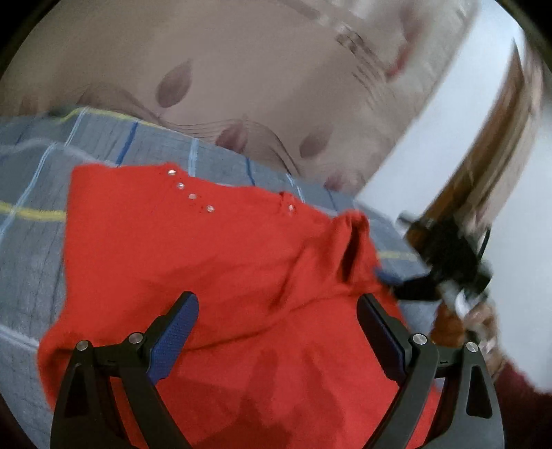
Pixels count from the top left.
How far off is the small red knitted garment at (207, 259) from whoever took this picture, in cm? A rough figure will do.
17
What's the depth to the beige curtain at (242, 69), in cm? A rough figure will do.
26
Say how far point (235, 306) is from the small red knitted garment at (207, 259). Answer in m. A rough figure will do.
0.05
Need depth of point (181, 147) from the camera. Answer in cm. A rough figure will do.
28
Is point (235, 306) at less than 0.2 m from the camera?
yes
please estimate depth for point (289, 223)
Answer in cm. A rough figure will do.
27
